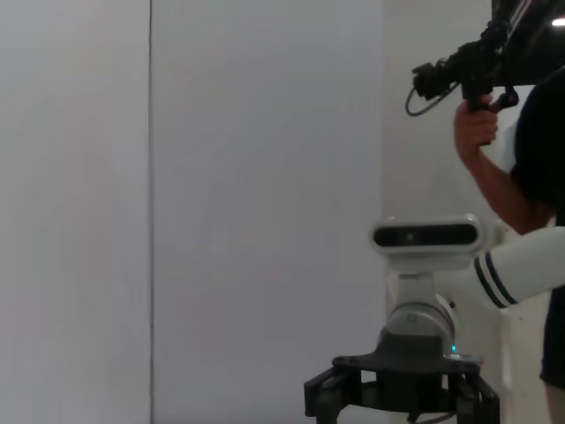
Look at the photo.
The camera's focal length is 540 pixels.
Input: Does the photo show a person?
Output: yep
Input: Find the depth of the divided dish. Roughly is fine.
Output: No divided dish in view, so I can't say.
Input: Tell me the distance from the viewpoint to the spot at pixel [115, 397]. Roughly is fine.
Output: That's 0.79 metres.
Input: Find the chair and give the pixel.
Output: I don't see any chair in this image.
